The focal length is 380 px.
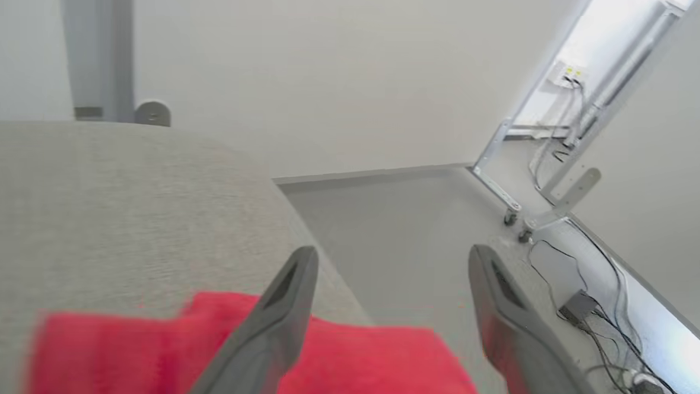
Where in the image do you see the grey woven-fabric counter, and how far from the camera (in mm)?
(49, 207), 266 mm

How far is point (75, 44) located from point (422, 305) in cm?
71.3

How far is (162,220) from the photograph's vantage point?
0.288 meters

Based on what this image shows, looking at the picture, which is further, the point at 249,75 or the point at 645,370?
the point at 645,370

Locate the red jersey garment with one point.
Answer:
(370,390)

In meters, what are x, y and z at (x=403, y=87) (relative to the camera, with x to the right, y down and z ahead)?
(0.113, -0.229, 0.779)

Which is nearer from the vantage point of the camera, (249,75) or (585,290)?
(249,75)

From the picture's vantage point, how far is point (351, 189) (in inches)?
40.08

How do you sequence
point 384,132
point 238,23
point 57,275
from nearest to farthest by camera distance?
point 57,275 → point 238,23 → point 384,132

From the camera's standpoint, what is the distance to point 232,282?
26.2 centimetres

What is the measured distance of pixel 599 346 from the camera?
0.881 meters

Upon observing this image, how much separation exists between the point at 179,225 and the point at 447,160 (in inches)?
36.08

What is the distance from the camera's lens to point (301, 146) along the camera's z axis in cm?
74.0

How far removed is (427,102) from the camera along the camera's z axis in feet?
2.805

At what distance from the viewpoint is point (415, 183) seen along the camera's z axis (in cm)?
112.0

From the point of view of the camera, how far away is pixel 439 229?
100.3 cm

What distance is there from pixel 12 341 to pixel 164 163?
17.4cm

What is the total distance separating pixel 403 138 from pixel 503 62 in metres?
0.317

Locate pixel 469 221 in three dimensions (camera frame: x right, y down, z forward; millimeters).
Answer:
(349, 72, 1068)
